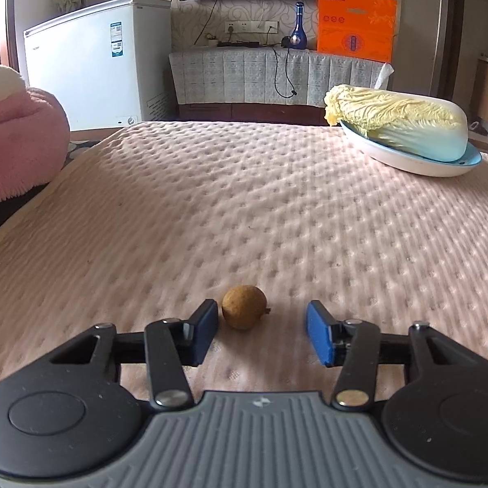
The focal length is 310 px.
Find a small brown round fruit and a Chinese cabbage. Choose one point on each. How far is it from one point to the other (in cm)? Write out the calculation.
Small brown round fruit: pixel (243, 313), depth: about 15.6 cm
Chinese cabbage: pixel (398, 120), depth: about 33.4 cm
Difference across the image: about 25.6 cm
Depth difference = 33.4 - 15.6 = 17.8 cm
Total distance = sqrt(difference across the image^2 + depth difference^2) = sqrt(25.6^2 + 17.8^2) = 31.2 cm
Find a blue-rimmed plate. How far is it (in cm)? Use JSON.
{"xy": [427, 163], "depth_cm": 29.4}
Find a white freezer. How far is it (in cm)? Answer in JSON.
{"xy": [96, 61], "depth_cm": 129.2}
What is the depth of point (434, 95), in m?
1.742
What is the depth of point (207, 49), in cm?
154.7
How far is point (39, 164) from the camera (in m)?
0.246
